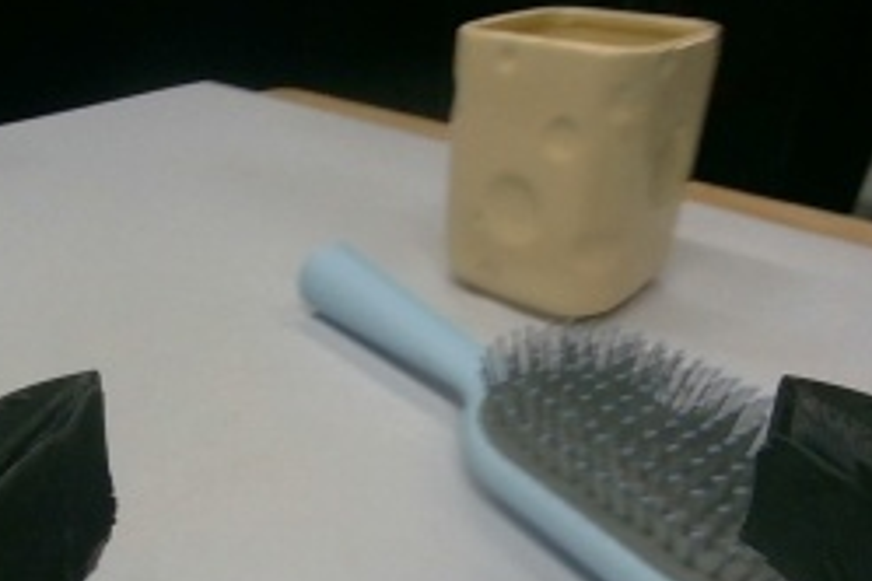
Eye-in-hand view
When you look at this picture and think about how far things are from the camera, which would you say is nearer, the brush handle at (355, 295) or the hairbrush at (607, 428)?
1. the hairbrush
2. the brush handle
1.
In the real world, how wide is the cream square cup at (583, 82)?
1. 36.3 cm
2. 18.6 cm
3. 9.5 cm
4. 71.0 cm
3.
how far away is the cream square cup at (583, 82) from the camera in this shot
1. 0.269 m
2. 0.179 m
1.
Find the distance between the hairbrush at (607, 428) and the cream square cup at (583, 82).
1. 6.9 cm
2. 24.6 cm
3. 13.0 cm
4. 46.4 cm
3.
